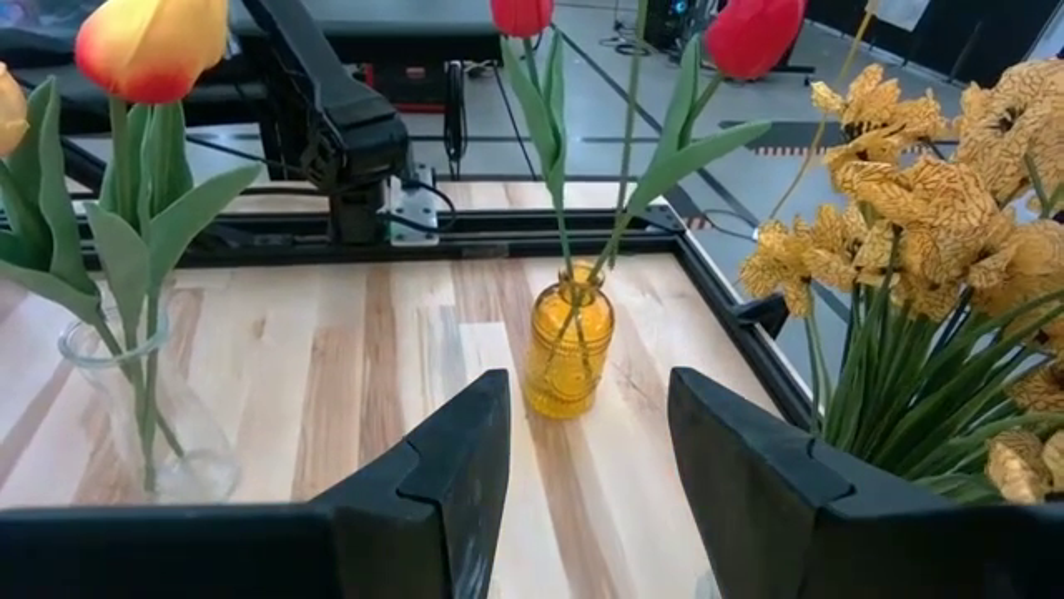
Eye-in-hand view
how wide the amber vase at column 574, row 308 is in centimeters? Return JSON. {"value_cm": 6.1}
Estimate how far the red tulip at column 752, row 34 lies from the amber vase at column 574, row 308 in the physical scene. I need it in centimeters. Return JSON. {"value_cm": 22.1}
Compare the red tulip at column 752, row 34 with the amber vase at column 574, row 308: which one is closer to the camera? Return JSON. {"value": "red tulip"}
